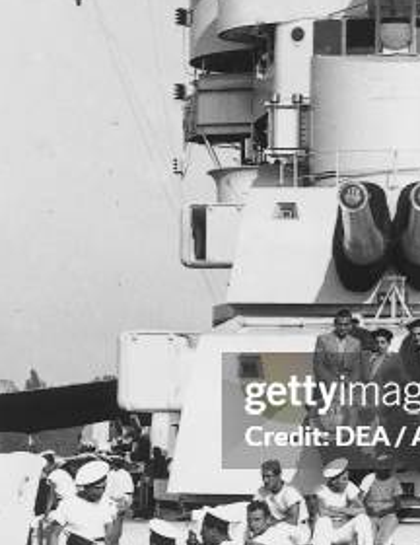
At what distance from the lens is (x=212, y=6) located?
19.0 meters

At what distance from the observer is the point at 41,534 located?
1020 centimetres

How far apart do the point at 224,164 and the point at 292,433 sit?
7.77 metres

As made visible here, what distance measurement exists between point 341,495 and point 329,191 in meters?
3.19

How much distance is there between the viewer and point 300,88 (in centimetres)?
1620

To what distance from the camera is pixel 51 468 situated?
41.8ft

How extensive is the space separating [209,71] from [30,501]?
39.1ft

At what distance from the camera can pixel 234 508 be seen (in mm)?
10761

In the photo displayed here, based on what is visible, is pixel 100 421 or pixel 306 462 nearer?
pixel 306 462

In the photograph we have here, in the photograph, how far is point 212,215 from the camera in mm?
16074

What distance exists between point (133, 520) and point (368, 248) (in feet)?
7.52

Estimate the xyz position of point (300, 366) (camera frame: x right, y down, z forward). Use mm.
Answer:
(559, 583, 12444)

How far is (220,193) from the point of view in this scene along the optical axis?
18.6 meters

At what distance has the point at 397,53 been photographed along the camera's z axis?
49.4ft

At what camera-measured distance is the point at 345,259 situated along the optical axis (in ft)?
42.9

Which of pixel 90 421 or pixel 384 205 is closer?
pixel 384 205

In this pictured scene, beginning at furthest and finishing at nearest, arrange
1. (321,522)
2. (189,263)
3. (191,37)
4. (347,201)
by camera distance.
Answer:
(191,37)
(189,263)
(347,201)
(321,522)

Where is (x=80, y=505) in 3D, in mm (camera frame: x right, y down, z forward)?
(-595, 1070, 9316)

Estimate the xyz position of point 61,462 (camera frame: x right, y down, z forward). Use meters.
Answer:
(-1.02, 1.31, 13.94)

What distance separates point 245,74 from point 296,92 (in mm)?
3126

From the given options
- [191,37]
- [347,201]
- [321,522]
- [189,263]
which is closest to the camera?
[321,522]

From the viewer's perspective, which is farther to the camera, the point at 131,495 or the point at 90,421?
the point at 90,421

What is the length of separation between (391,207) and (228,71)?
5.75 meters
